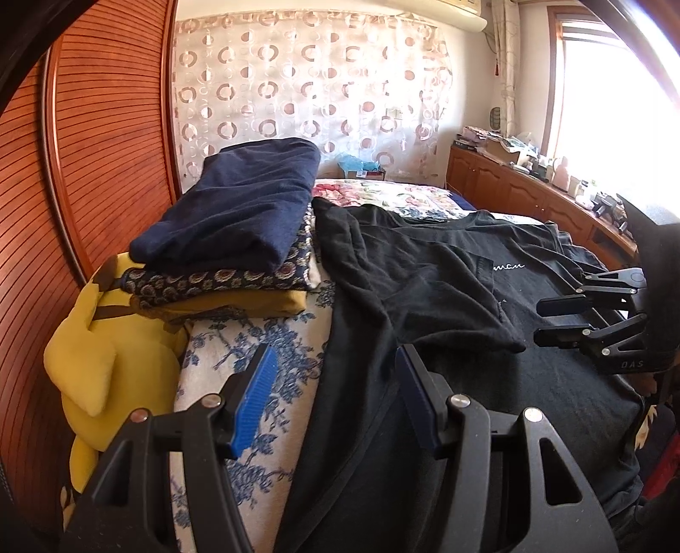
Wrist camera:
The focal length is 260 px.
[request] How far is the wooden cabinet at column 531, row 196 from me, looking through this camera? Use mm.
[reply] 1235 millimetres.
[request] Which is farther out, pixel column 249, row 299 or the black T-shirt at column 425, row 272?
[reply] The black T-shirt at column 425, row 272.
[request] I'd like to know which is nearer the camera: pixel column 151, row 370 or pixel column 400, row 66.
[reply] Pixel column 151, row 370.
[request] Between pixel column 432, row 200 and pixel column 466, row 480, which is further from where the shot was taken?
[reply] Pixel column 432, row 200.
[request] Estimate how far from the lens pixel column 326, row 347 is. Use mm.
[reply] 201 millimetres.
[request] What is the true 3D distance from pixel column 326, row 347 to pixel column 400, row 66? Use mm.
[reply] 2204 millimetres.
